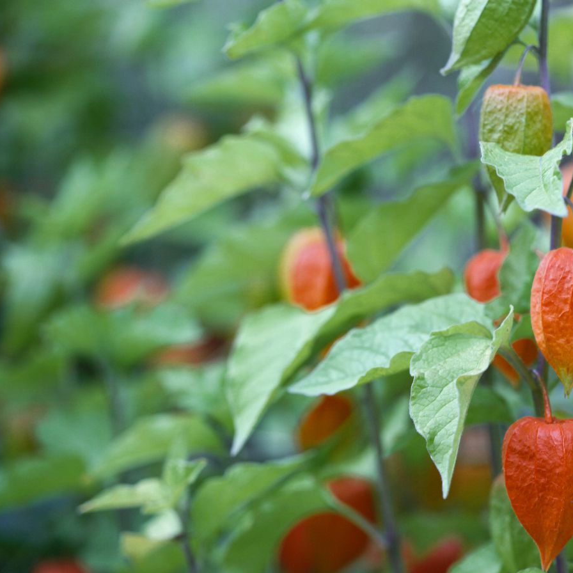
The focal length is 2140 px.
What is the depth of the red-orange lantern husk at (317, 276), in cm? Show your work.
Endpoints: (313, 227), (313, 311)
Real size ≈ 3.9 cm
Size in the image = 311 − 227 = 84 px
Depth = focal length × real size ÷ size in the image = 2140 × 3.9 ÷ 84 = 99.4 cm
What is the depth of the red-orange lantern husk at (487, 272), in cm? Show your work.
Endpoints: (485, 249), (485, 303)
Real size ≈ 2.3 cm
Size in the image = 303 − 249 = 54 px
Depth = focal length × real size ÷ size in the image = 2140 × 2.3 ÷ 54 = 91.1 cm
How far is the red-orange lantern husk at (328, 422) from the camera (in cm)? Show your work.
Endpoints: (348, 397), (299, 447)
Real size ≈ 3.4 cm
Size in the image = √((348 − 299)² + (447 − 397)²) = 70 px
Depth = focal length × real size ÷ size in the image = 2140 × 3.4 ÷ 70 = 103.9 cm
